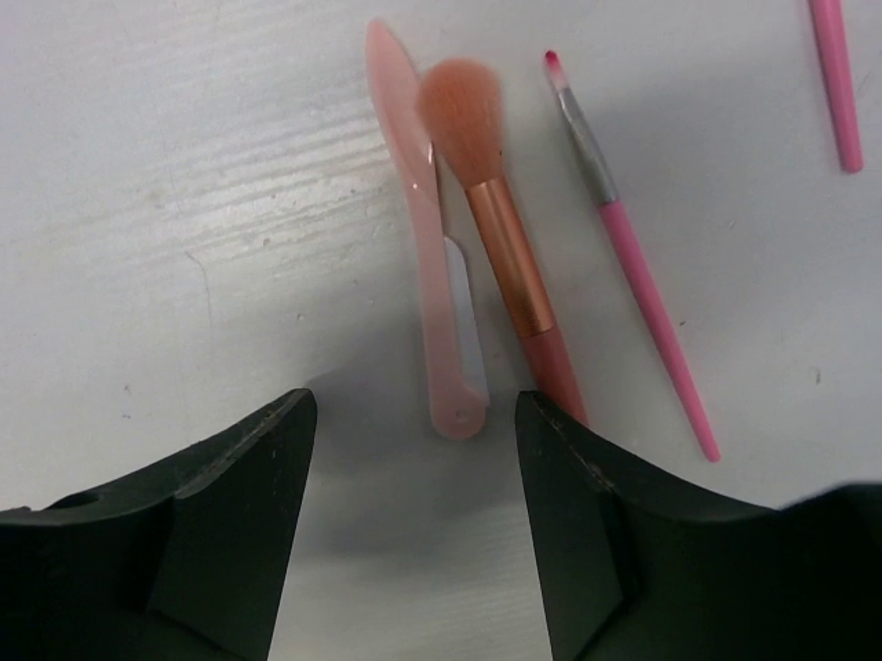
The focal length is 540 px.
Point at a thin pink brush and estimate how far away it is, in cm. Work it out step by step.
Location: (627, 254)
Endpoints: (545, 53), (716, 462)
Apparent size = sqrt((716 - 545)^2 + (462 - 53)^2) = 443 px
Physical size ≈ 12.0 cm
Depth = focal length * physical size / apparent size = 540 * 12.0 / 443 = 14.6 cm
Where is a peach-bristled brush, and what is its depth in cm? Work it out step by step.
Location: (499, 222)
Endpoints: (449, 59), (532, 375)
Apparent size = sqrt((532 - 449)^2 + (375 - 59)^2) = 327 px
Physical size ≈ 8.2 cm
Depth = focal length * physical size / apparent size = 540 * 8.2 / 327 = 13.5 cm
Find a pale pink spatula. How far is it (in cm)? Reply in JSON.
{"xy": [438, 263], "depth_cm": 13.8}
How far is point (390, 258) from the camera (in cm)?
13.9
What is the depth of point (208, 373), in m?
0.147
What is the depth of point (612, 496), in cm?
7.5
